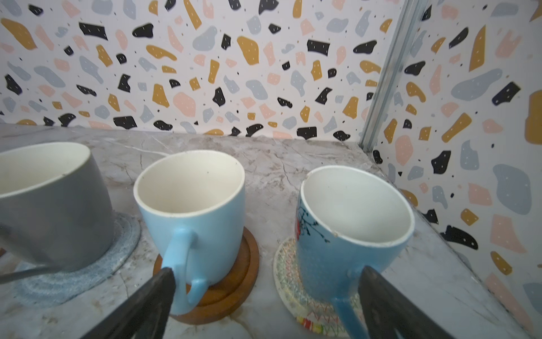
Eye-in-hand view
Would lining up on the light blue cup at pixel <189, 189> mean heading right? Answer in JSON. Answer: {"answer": false}
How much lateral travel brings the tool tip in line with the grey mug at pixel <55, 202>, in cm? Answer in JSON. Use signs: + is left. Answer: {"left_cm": 16.4}
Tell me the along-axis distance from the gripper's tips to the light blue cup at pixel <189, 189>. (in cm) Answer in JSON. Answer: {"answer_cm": 10.2}
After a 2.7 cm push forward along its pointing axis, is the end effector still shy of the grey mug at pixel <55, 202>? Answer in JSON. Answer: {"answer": true}
